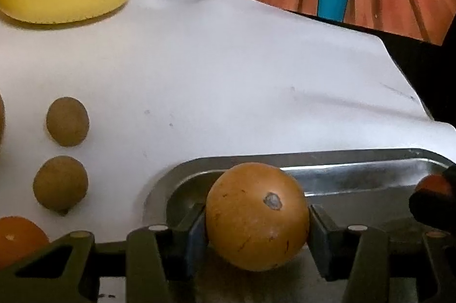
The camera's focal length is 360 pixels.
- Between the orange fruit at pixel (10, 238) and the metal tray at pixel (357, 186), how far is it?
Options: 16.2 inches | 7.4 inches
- 7.4 inches
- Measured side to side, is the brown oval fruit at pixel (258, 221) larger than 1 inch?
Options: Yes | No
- Yes
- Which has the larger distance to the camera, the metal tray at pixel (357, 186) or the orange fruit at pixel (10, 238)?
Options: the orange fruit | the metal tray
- the metal tray
